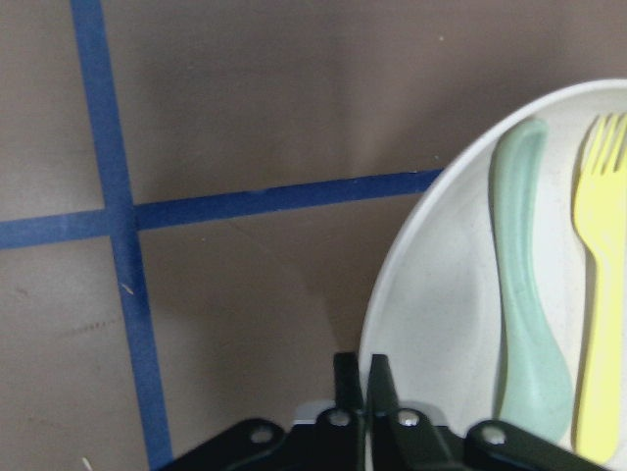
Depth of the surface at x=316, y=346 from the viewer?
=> 216 millimeters.
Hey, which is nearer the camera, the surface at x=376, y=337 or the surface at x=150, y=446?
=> The surface at x=376, y=337.
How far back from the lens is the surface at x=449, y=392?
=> 191 millimeters.
